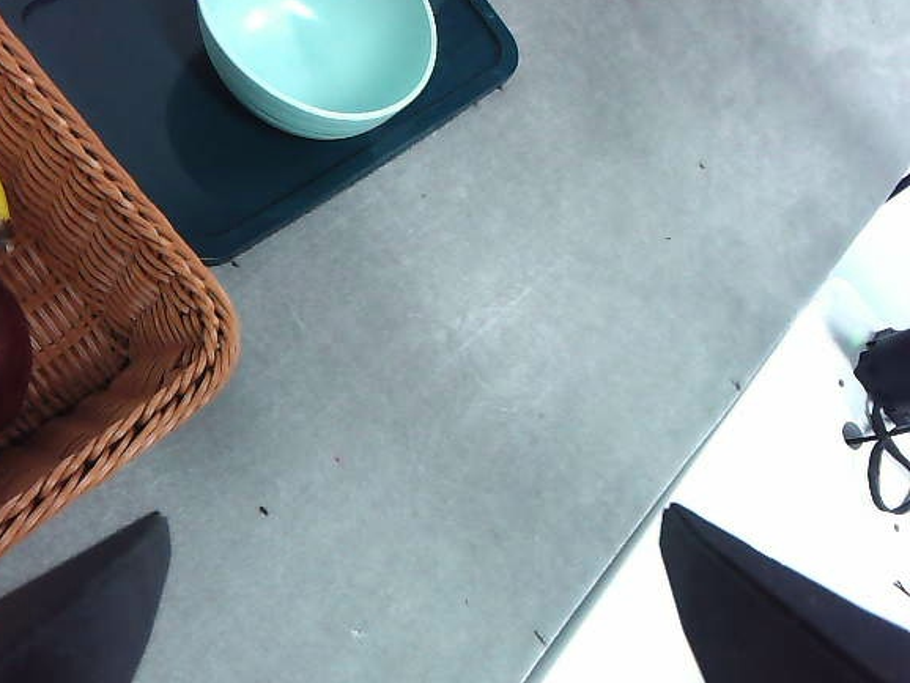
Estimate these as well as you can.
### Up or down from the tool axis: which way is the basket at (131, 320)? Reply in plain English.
For pointing at the basket at (131, 320), the required vertical shift in the gripper's own frame is down.

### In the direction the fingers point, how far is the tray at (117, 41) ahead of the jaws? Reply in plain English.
Ignoring sideways offset, the tray at (117, 41) is ahead of the fingertips along the gripper's pointing direction by 29.0 centimetres.

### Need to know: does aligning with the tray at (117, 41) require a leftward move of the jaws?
yes

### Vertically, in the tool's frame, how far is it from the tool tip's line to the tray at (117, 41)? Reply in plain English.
The gripper's vertical error to the tray at (117, 41), expressed in its own frame, is 9.3 centimetres up.

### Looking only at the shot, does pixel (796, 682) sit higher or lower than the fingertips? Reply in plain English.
Pixel (796, 682) is lower in the shot.

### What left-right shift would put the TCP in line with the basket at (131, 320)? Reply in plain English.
Compared with the fingertips, the basket sits off to the side by 12.5 centimetres to the left.

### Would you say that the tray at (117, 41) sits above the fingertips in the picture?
Yes.

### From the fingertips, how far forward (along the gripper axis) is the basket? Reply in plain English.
The forward distance from the fingertips along the gripper's axis to the basket is 19.2 centimetres.

